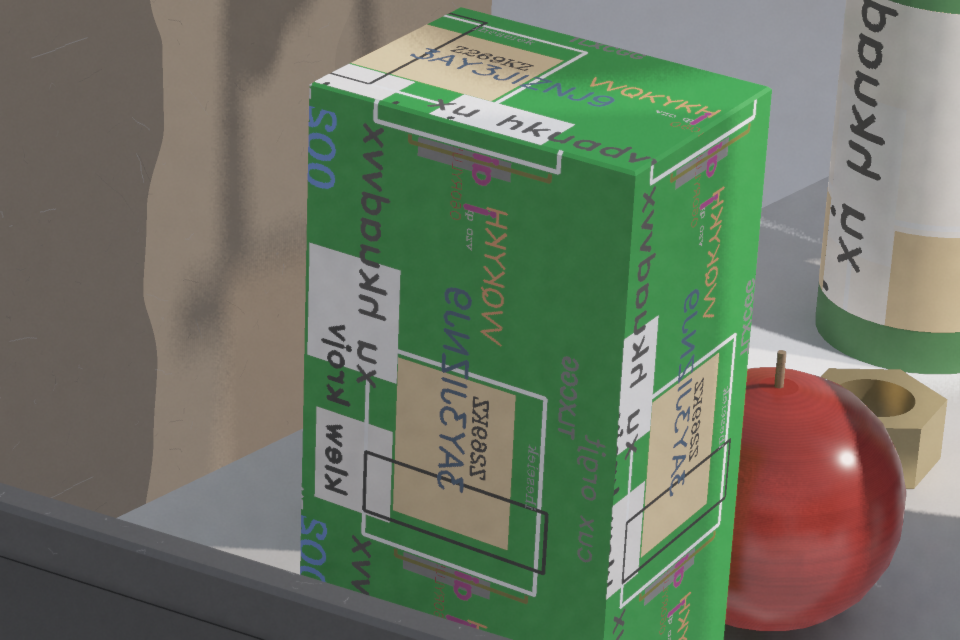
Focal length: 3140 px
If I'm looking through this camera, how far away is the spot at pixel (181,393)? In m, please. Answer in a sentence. The scene depth at the spot at pixel (181,393) is 1.36 meters.
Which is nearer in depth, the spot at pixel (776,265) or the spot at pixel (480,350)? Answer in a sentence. Of the spot at pixel (776,265) and the spot at pixel (480,350), the shallower in depth is the spot at pixel (480,350).
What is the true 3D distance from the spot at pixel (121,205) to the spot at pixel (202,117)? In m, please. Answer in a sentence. As the crow flies, the spot at pixel (121,205) to the spot at pixel (202,117) is 0.05 meters.
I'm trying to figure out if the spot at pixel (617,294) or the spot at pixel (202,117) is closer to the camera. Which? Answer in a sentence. Comparing how far the spot at pixel (617,294) and the spot at pixel (202,117) are from the camera, the nearer is the spot at pixel (617,294).
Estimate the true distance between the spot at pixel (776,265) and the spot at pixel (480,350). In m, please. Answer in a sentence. A string stretched from the spot at pixel (776,265) to the spot at pixel (480,350) would measure 0.34 meters.
